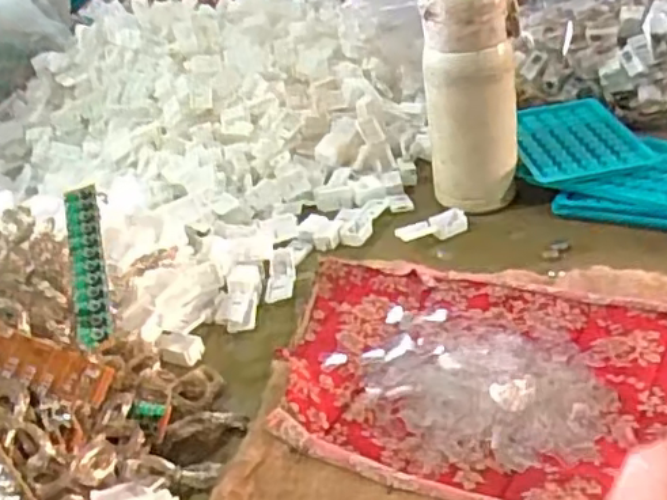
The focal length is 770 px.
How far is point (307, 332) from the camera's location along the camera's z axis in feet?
1.66

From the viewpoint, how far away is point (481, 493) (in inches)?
14.92

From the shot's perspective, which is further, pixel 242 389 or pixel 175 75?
pixel 175 75

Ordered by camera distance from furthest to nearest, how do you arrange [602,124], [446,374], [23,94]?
[23,94] → [602,124] → [446,374]

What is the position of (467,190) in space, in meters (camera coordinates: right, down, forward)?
(0.105, -0.046, 0.594)

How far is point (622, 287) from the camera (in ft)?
1.57

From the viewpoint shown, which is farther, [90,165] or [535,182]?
[90,165]

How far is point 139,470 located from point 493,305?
237 mm

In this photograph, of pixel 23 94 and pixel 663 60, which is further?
pixel 23 94

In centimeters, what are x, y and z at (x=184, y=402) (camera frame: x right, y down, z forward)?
(-9.2, 9.4, 47.4)

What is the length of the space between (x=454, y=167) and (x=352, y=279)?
0.413ft

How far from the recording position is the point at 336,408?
1.449ft

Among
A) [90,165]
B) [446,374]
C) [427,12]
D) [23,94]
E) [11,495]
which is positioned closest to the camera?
[11,495]

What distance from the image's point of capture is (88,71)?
779 millimetres

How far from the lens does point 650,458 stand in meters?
0.21

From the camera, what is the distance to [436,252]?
1.867 feet

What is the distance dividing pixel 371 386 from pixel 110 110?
450mm

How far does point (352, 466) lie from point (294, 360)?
0.09 m

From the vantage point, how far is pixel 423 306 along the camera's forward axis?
508 millimetres

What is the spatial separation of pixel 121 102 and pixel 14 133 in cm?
10.9

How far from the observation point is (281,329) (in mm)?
528

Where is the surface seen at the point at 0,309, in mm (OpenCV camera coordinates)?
(-186, 33, 433)

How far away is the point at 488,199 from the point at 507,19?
5.40 inches
